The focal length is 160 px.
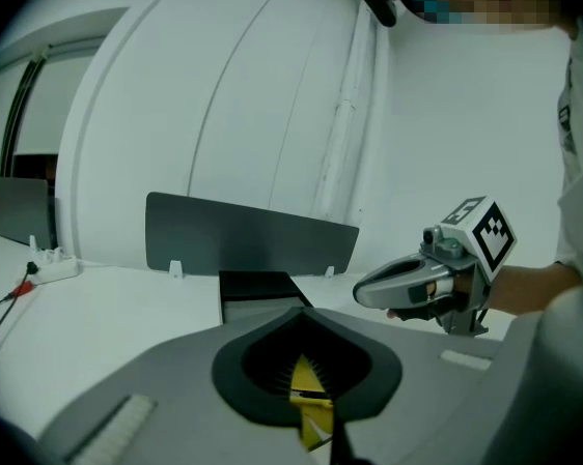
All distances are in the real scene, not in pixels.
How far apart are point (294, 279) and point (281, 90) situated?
2.548 feet

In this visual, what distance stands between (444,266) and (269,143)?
630mm

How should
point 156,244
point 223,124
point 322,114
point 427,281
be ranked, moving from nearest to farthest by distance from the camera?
point 427,281
point 156,244
point 223,124
point 322,114

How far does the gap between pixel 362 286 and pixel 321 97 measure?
79.6 centimetres

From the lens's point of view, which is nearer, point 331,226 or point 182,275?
point 182,275

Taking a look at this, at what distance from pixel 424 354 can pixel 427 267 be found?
134mm

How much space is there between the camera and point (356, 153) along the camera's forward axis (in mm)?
732

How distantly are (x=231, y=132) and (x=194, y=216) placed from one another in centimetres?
33.3

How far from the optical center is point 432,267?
0.422 feet

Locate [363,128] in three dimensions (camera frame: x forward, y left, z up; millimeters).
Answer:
(713, -389, 572)

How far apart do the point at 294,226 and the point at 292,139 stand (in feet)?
1.194

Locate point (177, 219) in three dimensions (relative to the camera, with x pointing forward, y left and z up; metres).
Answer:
(0.392, 0.322, 0.037)

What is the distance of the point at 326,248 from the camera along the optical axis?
25.40 inches

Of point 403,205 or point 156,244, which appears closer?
point 156,244

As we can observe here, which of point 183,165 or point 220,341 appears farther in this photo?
point 183,165

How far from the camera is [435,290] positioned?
4.55 inches

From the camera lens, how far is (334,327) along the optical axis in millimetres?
76

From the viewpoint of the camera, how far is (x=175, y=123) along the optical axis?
400mm

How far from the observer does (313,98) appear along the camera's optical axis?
0.566 meters

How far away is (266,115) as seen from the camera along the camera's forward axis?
518 mm

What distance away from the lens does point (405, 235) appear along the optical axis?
70.4 centimetres

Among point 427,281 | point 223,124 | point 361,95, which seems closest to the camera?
point 427,281

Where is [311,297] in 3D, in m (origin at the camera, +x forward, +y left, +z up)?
(0.512, -0.068, -0.225)
